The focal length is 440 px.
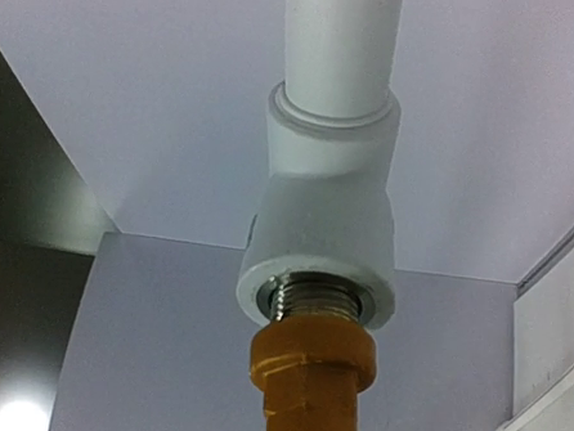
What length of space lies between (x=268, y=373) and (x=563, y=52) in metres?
0.483

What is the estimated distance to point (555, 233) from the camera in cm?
69.9

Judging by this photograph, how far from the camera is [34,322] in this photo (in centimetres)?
128.7

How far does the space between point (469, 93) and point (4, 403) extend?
1.513m

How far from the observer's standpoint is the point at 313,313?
0.320 feet

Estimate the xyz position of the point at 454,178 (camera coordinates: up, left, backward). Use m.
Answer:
(0.059, -0.254, -0.639)

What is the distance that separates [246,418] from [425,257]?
489 mm

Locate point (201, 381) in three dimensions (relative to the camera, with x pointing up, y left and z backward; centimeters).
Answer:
(-33.2, 17.6, -84.2)

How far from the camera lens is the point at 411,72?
486 millimetres

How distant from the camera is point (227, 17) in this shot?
18.31 inches

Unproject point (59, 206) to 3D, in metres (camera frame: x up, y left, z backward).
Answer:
(0.032, 0.599, -1.070)

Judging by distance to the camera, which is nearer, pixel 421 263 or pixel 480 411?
pixel 480 411

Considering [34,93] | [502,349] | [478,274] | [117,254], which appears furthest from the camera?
[117,254]

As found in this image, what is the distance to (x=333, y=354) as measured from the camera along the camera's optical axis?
89mm

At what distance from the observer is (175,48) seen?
51.9 centimetres

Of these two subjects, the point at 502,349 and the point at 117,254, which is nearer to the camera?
the point at 502,349

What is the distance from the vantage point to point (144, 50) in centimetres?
52.9

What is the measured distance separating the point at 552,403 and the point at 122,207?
93.7 centimetres

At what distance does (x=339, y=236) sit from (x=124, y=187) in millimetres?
836

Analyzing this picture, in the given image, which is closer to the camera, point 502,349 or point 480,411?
point 480,411

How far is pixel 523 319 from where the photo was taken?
0.799 meters

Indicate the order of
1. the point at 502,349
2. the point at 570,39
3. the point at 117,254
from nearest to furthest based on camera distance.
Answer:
the point at 570,39
the point at 502,349
the point at 117,254

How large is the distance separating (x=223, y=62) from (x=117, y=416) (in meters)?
0.714
